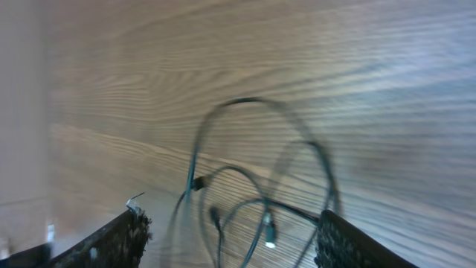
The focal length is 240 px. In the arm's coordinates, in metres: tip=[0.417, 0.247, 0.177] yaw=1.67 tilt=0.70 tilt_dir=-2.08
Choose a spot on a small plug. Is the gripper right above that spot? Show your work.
Small plug: at (268, 222)
Going straight down, the gripper lands at: (338, 159)
Gap right in the image ≈ -0.079 m
Gap up in the image ≈ -0.085 m
Image right, in the arm's axes = (cos(yaw), sin(yaw)) = (cos(1.67), sin(1.67)) = (-0.099, 0.995)
Image up, in the arm's axes = (-sin(yaw), cos(yaw)) = (-0.995, -0.099)
Move = gap right × image right + gap up × image up = -0.079 × (-0.099, 0.995) + (-0.085) × (-0.995, -0.099) = (0.092, -0.070) m
Goal = tip + move = (0.417, 0.247) + (0.092, -0.070) = (0.509, 0.177) m
Distance to move = √(0.092² + (-0.070)²) = 0.116 m
Lined up (within 0.02 m)? 0.116 ≥ 0.02, so no
